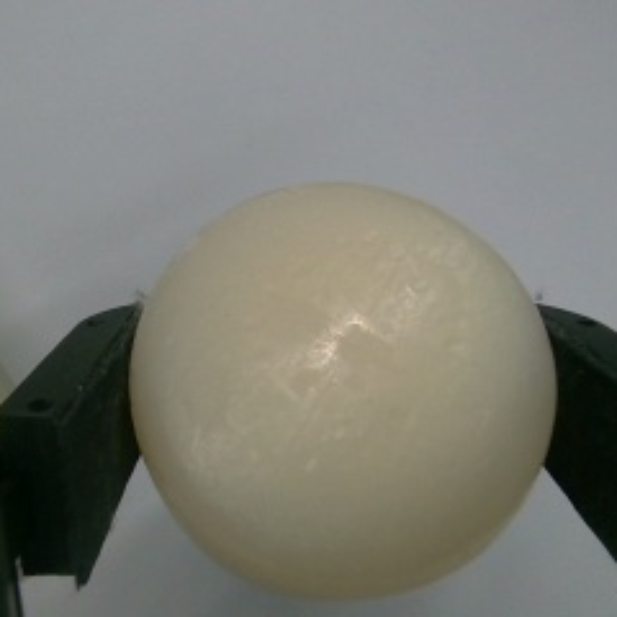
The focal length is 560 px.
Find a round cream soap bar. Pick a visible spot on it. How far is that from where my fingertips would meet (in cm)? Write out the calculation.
Where the fingertips would meet: pixel (323, 340), depth ≈ 11.2 cm
Round cream soap bar: pixel (343, 379), depth ≈ 7.0 cm
Ahead = object depth − fingertip depth = 7.0 − 11.2 = -4.2 cm
Right of the fingertips ≈ -0.2 cm
Down from the fingertips ≈ 0.2 cm
Straight-line distance = √(ahead² + right² + down²) = √((-4.2)² + (-0.2)² + 0.2²) = 4.2 cm
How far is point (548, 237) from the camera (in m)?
0.216
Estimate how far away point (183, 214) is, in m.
0.214
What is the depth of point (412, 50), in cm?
27.2
